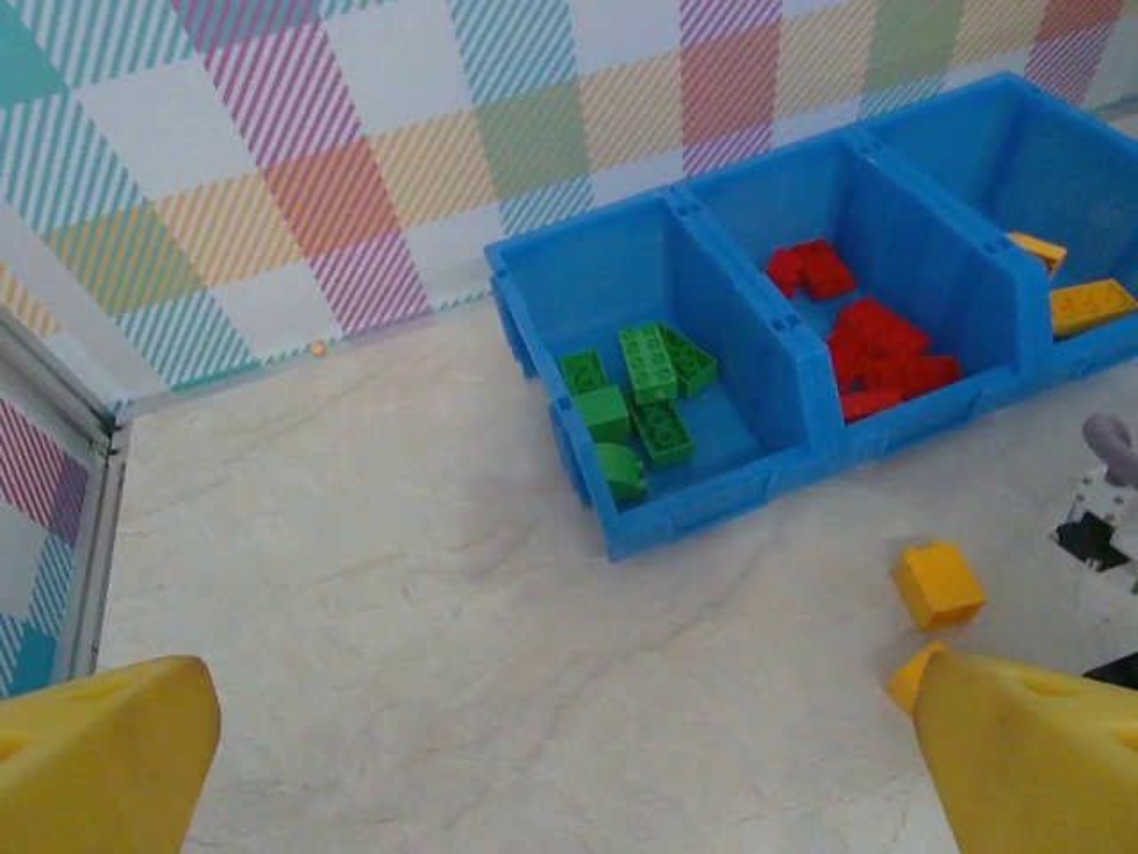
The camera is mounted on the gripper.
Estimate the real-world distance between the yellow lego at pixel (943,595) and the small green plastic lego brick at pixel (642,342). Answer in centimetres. 26
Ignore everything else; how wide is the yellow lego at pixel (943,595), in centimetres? 4
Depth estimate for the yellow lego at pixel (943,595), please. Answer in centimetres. 40
